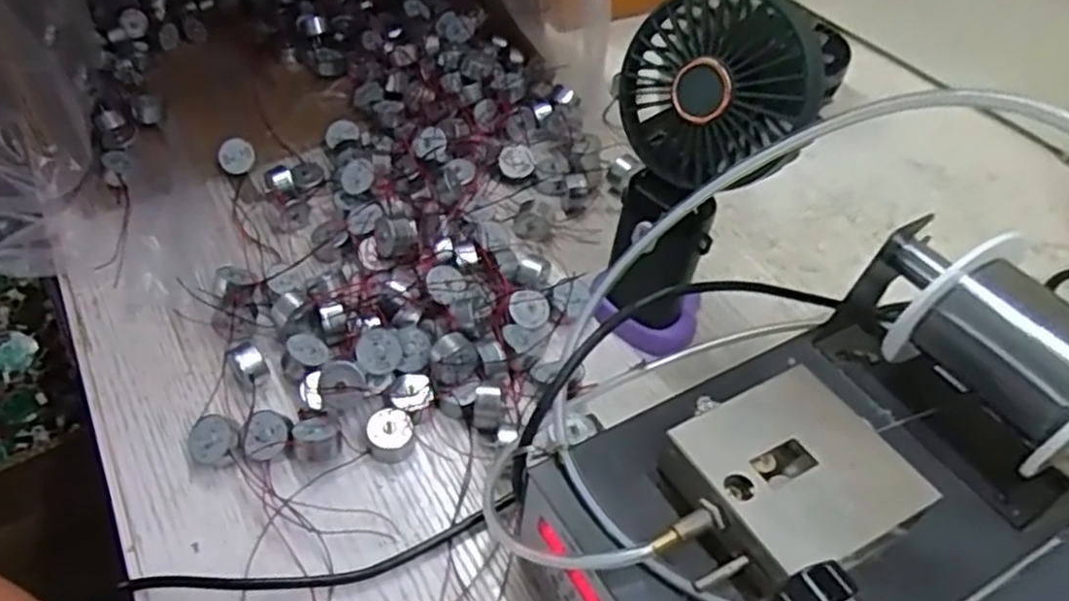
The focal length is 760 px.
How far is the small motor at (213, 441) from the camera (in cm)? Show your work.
Opposite edges: (213, 413), (213, 469)
Real size: about 2.7 cm
Size in pixels = 469 - 413 = 56 px
Distance = focal length * real size / size in pixels = 760 * 2.7 / 56 = 36.6 cm
